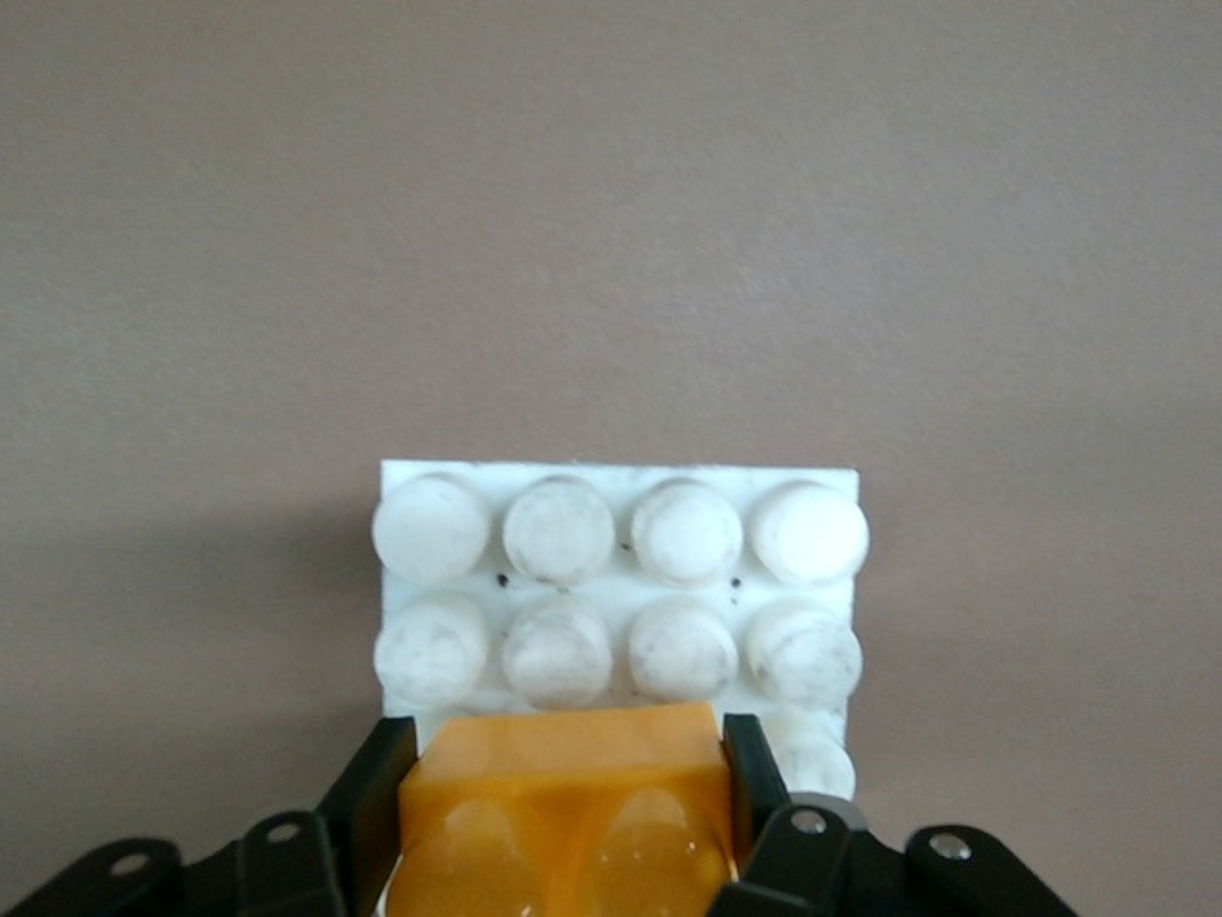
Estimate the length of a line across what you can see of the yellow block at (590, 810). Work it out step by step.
Real size: about 5.8 cm
Opposite edges: (401, 810), (728, 810)
Size in the image = 728 - 401 = 327 px
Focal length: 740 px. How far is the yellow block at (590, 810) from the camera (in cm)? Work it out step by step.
Distance from the camera = focal length * real size / size in the image = 740 * 5.8 / 327 = 13.1 cm
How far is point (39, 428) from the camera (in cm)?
19.5
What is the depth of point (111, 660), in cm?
20.1
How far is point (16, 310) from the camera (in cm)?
19.2
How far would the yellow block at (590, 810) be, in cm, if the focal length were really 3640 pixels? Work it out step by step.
Distance from the camera = focal length * real size / size in the image = 3640 * 5.8 / 327 = 64.6 cm
